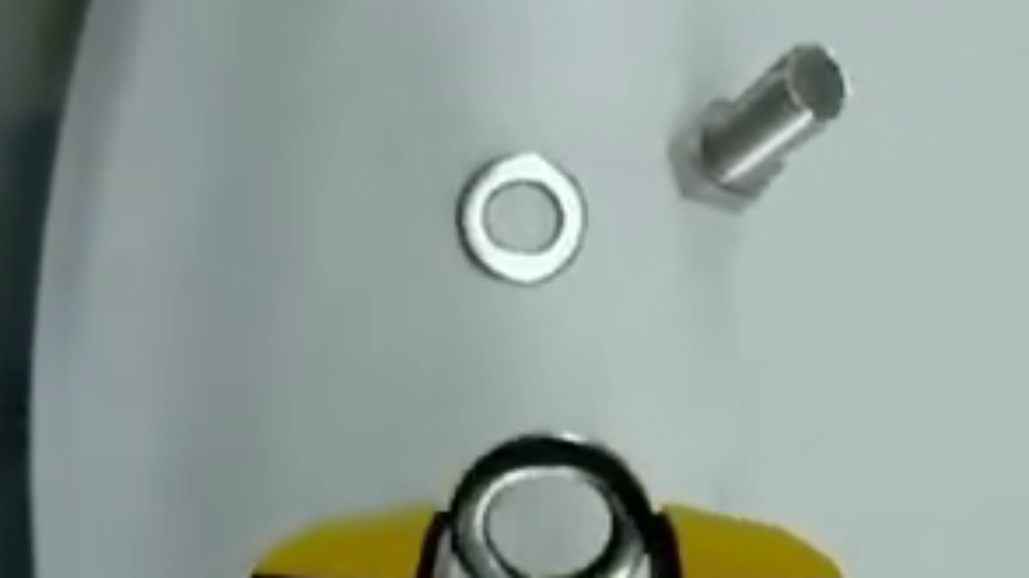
how wide is the small washer near [516, 173], more than 0.02 m?
[A] No
[B] Yes
=> [B] Yes
